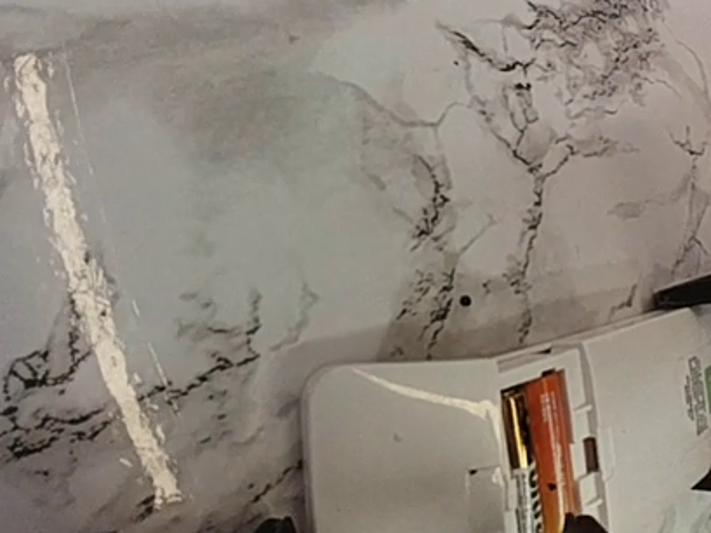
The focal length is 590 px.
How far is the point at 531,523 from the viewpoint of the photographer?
0.108 metres

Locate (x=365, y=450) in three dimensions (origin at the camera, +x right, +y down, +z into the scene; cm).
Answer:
(0.1, 3.2, 10.0)

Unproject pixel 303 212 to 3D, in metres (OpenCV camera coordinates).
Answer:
(-0.010, -0.010, 0.115)

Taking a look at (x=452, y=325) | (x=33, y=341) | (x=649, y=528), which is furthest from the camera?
(x=649, y=528)

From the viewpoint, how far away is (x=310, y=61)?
121 millimetres

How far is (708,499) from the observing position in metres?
0.177

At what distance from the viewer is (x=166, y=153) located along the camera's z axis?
10.2 centimetres

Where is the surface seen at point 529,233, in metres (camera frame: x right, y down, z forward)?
(0.045, -0.008, 0.147)

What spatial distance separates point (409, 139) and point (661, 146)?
0.391 ft

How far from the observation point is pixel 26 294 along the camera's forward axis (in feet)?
0.283

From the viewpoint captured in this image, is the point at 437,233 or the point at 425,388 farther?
the point at 437,233

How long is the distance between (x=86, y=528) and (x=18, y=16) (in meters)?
0.090

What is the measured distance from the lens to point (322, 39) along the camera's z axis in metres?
0.123

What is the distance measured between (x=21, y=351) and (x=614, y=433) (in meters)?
0.125

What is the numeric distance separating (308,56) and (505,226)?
0.207ft

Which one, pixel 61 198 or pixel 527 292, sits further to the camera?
pixel 527 292

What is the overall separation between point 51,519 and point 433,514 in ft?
0.219

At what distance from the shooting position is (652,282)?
0.573 ft

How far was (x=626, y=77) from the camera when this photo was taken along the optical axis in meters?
0.188

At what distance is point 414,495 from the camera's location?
0.101 m

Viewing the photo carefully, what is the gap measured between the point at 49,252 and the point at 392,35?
0.091 metres

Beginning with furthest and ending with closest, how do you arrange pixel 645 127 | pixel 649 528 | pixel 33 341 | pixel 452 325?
pixel 645 127, pixel 649 528, pixel 452 325, pixel 33 341

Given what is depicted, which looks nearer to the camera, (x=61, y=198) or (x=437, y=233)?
(x=61, y=198)
